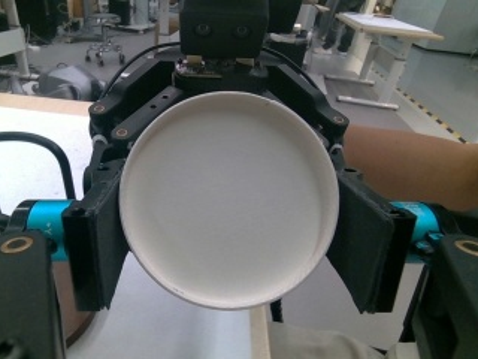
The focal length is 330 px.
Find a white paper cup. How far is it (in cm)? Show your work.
Pixel: (230, 196)
Endpoints: (152, 123), (305, 277)
Size in the image = √((305 − 152)² + (277 − 123)²) = 217 px
Real size ≈ 5.3 cm
Distance from the camera = focal length × real size ÷ size in the image = 330 × 5.3 ÷ 217 = 8.1 cm
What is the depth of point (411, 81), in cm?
332.7
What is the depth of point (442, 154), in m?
0.30
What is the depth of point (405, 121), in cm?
247.6
